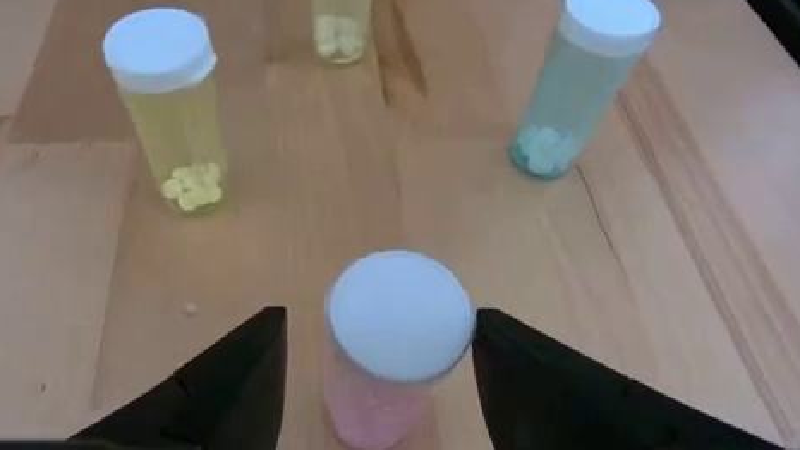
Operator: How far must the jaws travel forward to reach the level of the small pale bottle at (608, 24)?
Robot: 6.5 cm
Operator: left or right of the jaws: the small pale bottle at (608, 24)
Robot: Right
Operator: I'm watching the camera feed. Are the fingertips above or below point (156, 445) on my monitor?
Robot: Above
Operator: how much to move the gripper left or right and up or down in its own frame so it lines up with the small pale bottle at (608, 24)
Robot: Right by 6.6 cm, then up by 6.0 cm
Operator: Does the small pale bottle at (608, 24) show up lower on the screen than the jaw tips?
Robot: No
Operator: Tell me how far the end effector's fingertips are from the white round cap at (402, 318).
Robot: 1.2 cm
